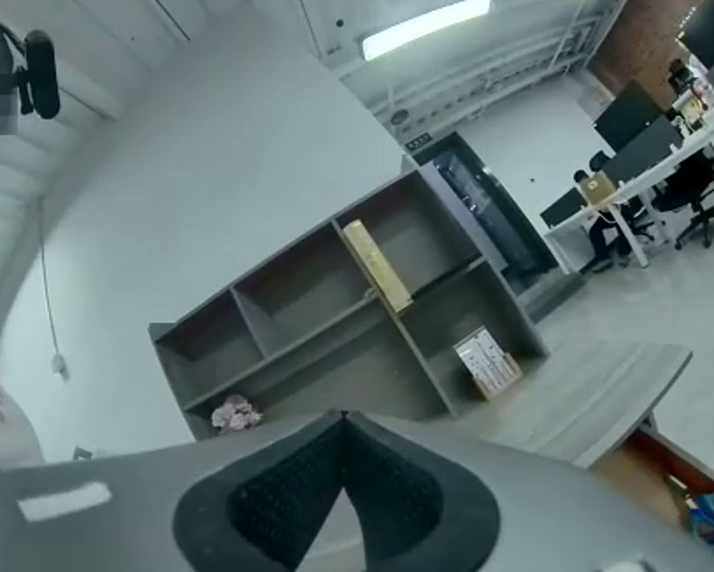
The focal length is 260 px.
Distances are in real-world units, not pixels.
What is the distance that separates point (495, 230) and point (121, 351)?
13.396 ft

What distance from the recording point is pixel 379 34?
131.4 centimetres

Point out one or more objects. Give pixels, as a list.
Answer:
- desk (609, 392)

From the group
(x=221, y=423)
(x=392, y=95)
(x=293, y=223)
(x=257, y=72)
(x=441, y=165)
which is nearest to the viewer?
(x=221, y=423)

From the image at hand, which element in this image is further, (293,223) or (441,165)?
(441,165)

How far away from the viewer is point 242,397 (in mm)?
696

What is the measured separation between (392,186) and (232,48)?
1.224m

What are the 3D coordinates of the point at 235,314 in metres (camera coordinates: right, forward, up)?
(-0.369, 0.762, -0.090)

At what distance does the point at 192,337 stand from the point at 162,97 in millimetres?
1283

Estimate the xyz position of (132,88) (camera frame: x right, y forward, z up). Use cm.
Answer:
(-137.3, 107.8, 122.0)

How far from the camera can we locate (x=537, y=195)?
3091 mm

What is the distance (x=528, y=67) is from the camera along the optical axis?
2.817 m

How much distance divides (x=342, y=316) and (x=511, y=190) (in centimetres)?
358.1

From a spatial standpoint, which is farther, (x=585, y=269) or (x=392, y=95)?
(x=585, y=269)

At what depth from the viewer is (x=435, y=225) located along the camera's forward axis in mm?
723

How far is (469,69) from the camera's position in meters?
2.412

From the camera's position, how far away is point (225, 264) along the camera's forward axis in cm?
82.2

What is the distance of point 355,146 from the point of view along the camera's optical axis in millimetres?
803
